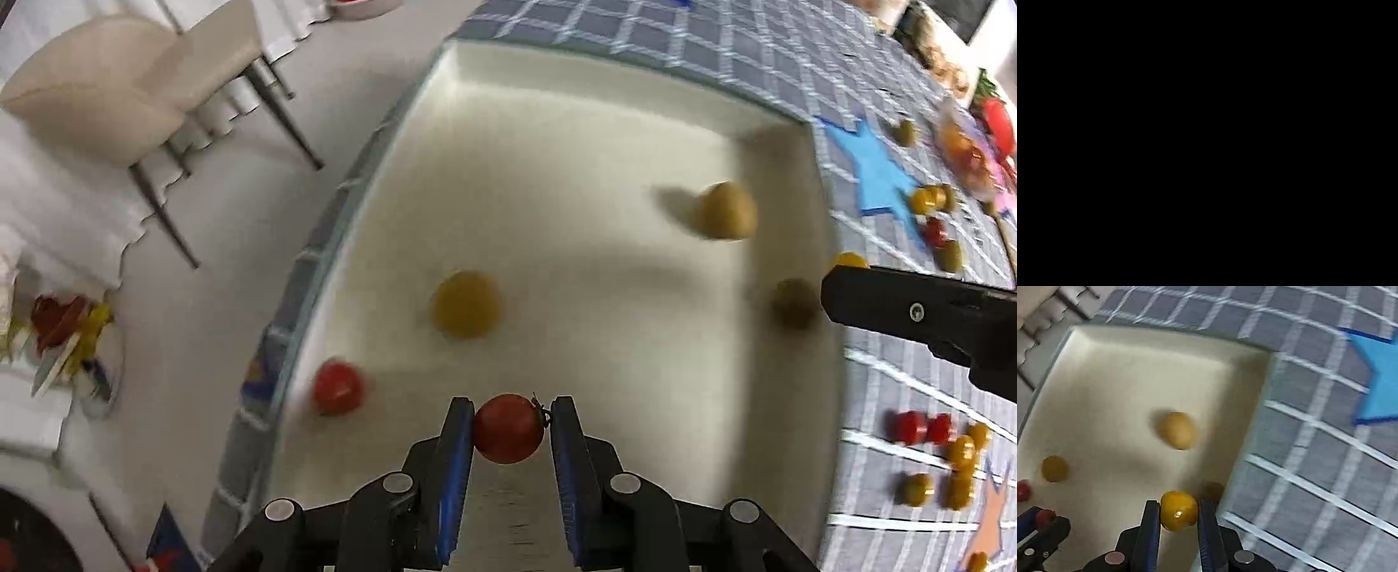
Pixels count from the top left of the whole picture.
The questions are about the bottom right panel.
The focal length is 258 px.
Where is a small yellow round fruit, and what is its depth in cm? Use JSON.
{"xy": [1178, 511], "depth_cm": 10.8}
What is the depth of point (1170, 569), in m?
0.171
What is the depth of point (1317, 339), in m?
0.176
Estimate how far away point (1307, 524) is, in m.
0.149
